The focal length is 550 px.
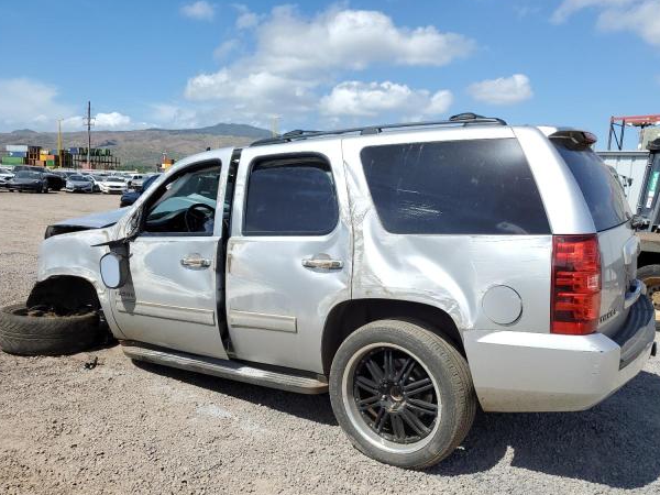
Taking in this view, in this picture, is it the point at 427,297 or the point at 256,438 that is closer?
the point at 427,297

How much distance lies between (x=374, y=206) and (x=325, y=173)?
0.45 meters

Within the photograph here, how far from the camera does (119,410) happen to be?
12.4 ft

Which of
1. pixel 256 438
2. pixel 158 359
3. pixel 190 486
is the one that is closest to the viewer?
pixel 190 486

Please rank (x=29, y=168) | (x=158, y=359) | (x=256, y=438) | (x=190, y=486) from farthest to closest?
(x=29, y=168) > (x=158, y=359) > (x=256, y=438) > (x=190, y=486)

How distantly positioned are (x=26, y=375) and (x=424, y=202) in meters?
3.43

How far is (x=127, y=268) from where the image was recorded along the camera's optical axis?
4193 mm

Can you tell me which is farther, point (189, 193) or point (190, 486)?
point (189, 193)

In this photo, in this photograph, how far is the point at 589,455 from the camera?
3285 millimetres

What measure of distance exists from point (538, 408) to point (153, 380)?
9.69 ft

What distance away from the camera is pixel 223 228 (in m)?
3.74

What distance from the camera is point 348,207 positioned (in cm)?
322

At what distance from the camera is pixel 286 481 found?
2.97 meters

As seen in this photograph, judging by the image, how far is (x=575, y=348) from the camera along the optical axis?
260 cm

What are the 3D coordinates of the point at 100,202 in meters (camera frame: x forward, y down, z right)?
(29.87, -2.41, -12.43)

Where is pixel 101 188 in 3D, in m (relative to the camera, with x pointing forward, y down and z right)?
(41.64, -4.45, -17.24)

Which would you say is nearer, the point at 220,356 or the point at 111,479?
the point at 111,479

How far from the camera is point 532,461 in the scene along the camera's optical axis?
3226 mm

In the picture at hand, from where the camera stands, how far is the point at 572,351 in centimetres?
260

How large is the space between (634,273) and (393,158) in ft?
6.00

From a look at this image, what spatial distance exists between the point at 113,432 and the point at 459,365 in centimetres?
219

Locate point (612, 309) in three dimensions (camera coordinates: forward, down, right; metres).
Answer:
(2.92, 0.33, 1.52)

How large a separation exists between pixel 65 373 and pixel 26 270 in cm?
516
